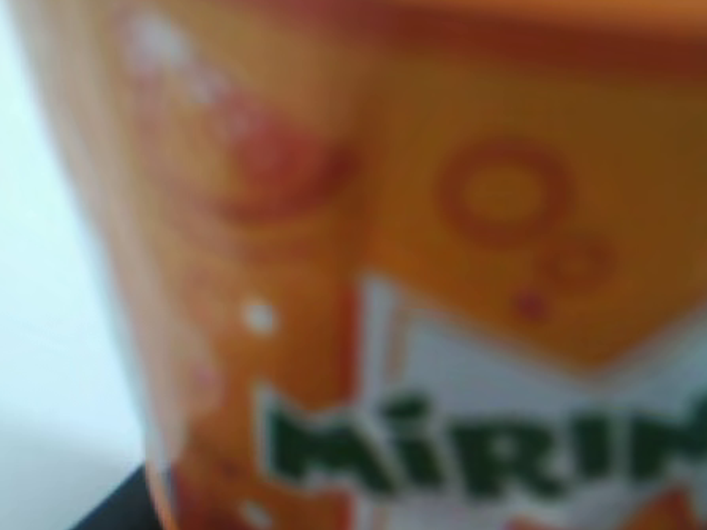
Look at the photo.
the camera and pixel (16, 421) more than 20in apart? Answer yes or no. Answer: No
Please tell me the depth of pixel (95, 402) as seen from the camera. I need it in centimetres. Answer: 19
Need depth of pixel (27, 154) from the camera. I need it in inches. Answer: 10
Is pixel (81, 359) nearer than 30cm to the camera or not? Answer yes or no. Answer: Yes
